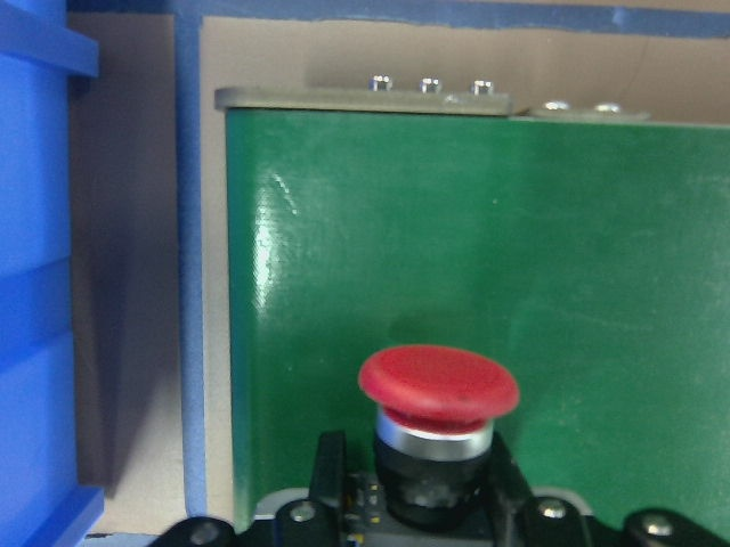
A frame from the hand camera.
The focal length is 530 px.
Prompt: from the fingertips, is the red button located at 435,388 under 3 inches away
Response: yes

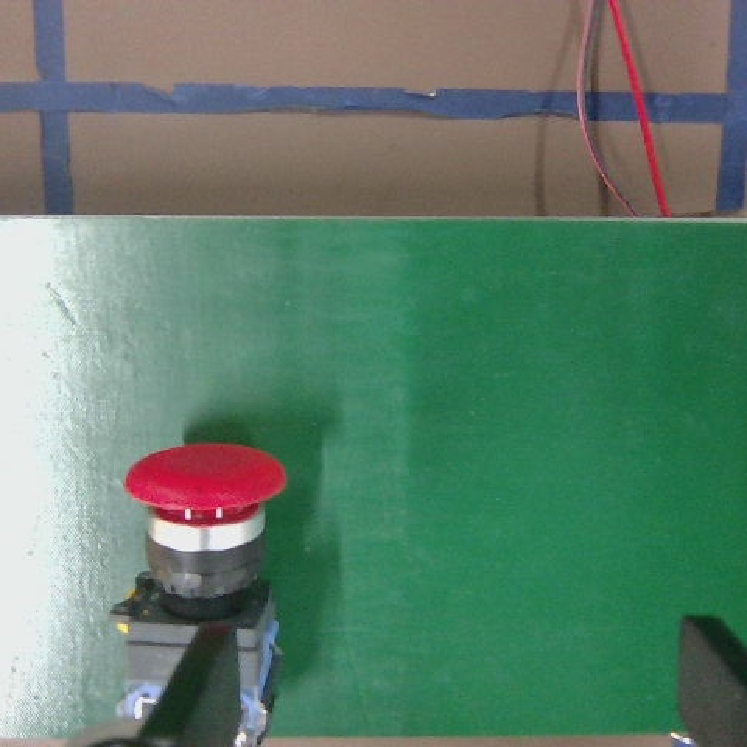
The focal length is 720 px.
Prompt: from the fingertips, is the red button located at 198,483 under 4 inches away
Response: yes

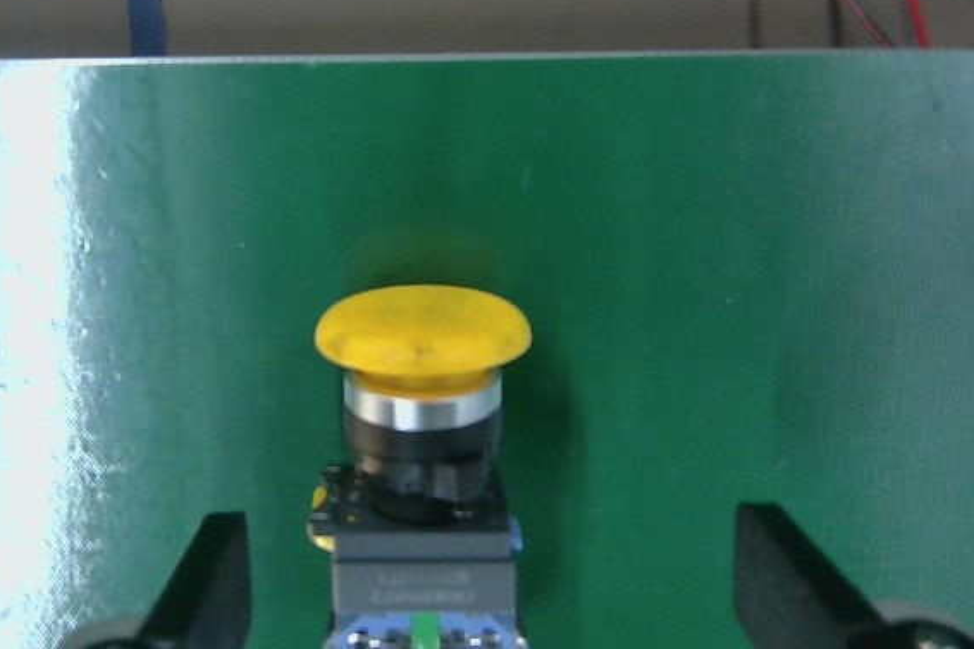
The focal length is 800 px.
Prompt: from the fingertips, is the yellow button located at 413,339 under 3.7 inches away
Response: yes

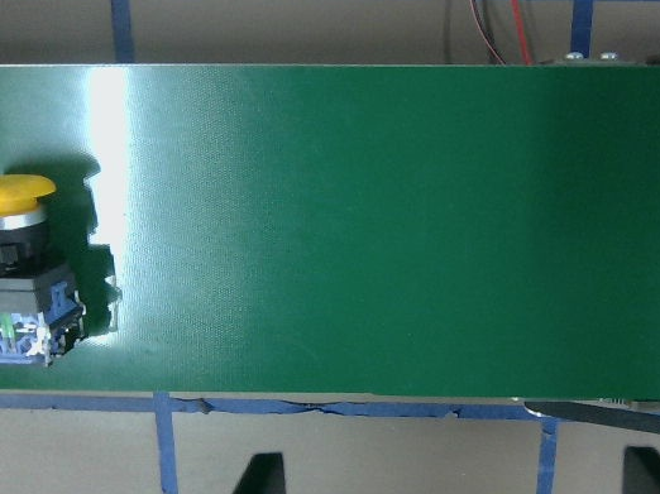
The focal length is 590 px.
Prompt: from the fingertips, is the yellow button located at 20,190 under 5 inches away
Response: no

